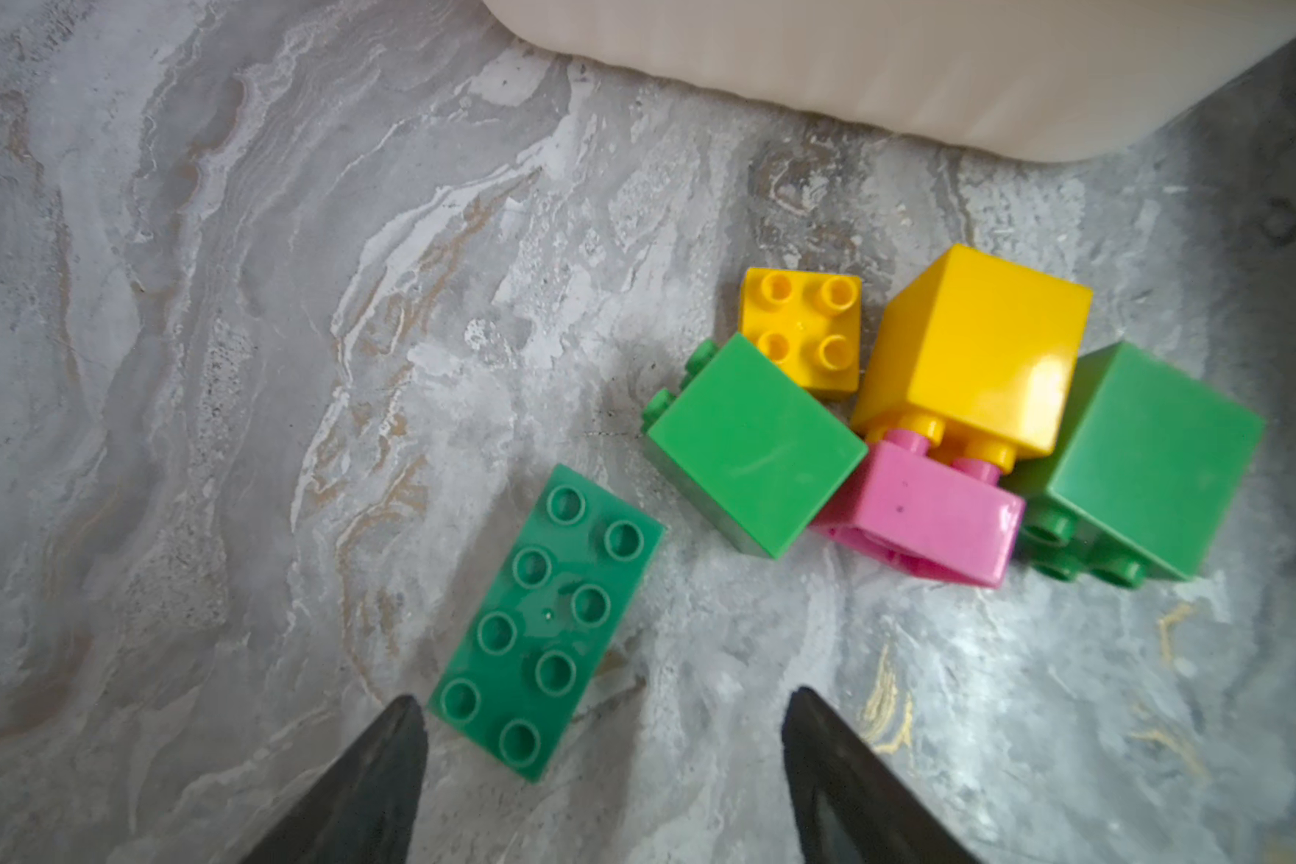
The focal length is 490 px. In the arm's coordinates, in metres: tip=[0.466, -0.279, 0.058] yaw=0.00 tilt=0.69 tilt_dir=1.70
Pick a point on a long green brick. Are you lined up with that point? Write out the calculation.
Long green brick: at (548, 623)
Where the gripper would land if lowered vertically: (614, 672)
Gap right in the image ≈ -0.015 m
Gap up in the image ≈ 0.014 m
Image right, in the arm's axes = (cos(yaw), sin(yaw)) = (cos(0.00), sin(0.00)) = (1.000, 0.000)
Image up, in the arm's axes = (-sin(yaw), cos(yaw)) = (0.000, 1.000)
Move = gap right × image right + gap up × image up = -0.015 × (1.000, 0.000) + 0.014 × (0.000, 1.000) = (-0.015, 0.014) m
New position = tip + move = (0.466, -0.279) + (-0.015, 0.014) = (0.451, -0.265) m
Length of the move = √((-0.015)² + 0.014²) = 0.021 m
Lined up (within 0.02 m)? 0.021 ≥ 0.02, so no
